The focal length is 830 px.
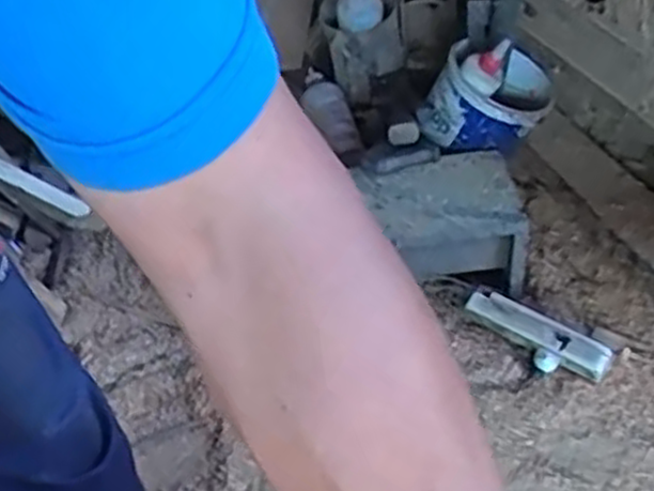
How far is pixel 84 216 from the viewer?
1.568 metres

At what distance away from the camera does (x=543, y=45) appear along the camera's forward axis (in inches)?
58.84

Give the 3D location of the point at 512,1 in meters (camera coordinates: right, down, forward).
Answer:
(0.342, -0.449, 1.544)

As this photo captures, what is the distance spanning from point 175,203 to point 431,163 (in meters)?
1.132

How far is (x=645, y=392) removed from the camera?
114.9 cm

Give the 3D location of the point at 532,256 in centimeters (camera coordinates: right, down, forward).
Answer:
(33.5, 1.8, 134.9)

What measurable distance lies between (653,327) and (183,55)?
1.104 metres

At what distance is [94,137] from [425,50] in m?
1.575

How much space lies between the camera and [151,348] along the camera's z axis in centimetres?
131.9

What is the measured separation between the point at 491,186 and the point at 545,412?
0.363 metres

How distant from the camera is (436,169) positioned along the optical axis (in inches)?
52.85

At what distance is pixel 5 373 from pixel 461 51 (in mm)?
1038

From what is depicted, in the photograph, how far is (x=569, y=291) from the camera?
1.308 meters

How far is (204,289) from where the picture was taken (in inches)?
10.26

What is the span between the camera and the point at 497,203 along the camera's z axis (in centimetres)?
126.9

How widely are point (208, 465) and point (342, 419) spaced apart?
94.7cm

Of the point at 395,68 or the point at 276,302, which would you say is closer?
the point at 276,302

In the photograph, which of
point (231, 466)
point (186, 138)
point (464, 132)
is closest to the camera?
point (186, 138)

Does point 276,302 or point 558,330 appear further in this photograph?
point 558,330

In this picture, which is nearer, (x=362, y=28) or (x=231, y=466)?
(x=231, y=466)

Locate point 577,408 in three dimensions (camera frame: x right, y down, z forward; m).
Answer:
(0.347, 0.225, 1.142)

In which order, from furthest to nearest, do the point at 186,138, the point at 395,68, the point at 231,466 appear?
1. the point at 395,68
2. the point at 231,466
3. the point at 186,138

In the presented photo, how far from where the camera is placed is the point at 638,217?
1258mm
